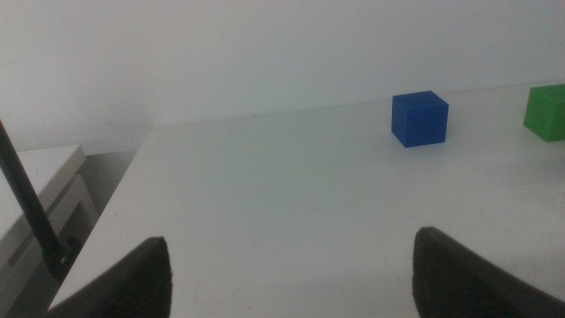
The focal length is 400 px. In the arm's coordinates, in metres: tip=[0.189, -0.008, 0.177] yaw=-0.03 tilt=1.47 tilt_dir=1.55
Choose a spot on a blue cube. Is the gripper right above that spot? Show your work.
Blue cube: at (420, 109)
Going straight down, the gripper lands: below the image
Error right in the image ≈ 0.153 m
Error up in the image ≈ 0.359 m
Image right, in the arm's axes = (cos(yaw), sin(yaw)) = (cos(-0.03), sin(-0.03)) = (1.000, -0.030)
Image up, in the arm's axes = (-sin(yaw), cos(yaw)) = (0.030, 1.000)
Move = error right · image right + error up · image up = 0.153 · (1.000, -0.030) + 0.359 · (0.030, 1.000) = (0.164, 0.354) m
Goal = tip + move = (0.189, -0.008) + (0.164, 0.354) = (0.353, 0.346) m
Length of the move = √(0.164² + 0.354²) = 0.390 m
Lined up (within 0.02 m)? 0.390 ≥ 0.02, so no
